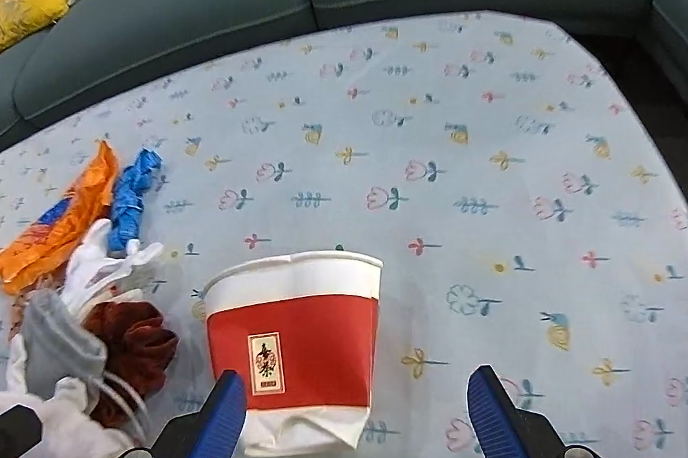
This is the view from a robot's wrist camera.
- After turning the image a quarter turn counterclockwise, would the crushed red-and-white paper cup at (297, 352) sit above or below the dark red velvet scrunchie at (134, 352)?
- Above
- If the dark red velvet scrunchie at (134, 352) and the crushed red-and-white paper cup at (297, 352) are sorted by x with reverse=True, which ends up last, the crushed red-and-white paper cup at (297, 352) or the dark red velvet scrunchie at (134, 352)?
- The dark red velvet scrunchie
